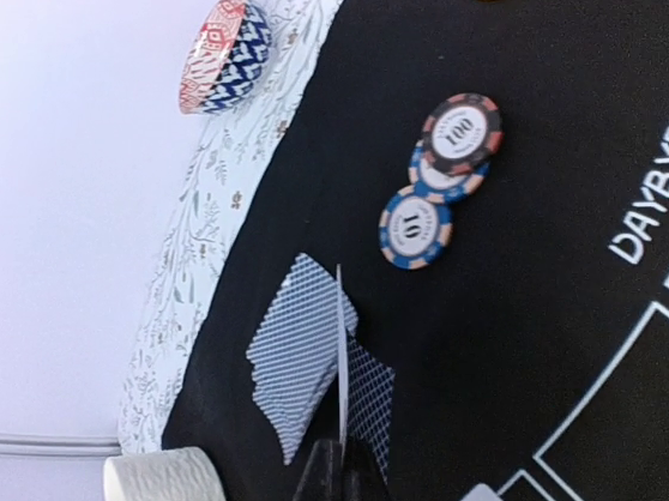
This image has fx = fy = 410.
Query: Compute the depth of the point at <73, 124> in camera coordinates. [cm] Number only.
Result: 35
Query: dist the point at <31, 275> to the point at <654, 133>? [cm] Number only.
Result: 56
Query: Could you estimate how far the point at <429, 24> is from the camera? [cm] Number only.
Result: 19
Query: What is the depth separation between the point at <31, 275> and the point at <122, 306>, the farther of the two? [cm] Number only.
Result: 9
Query: Between the point at <277, 444> and the point at <122, 306>, how far is it? [cm] Number only.
Result: 35
Query: How far from the camera would you say the point at <654, 133> is? [cm] Number only.
Result: 11
Query: please estimate depth for the point at <277, 444>
[cm] Number only.
Result: 24
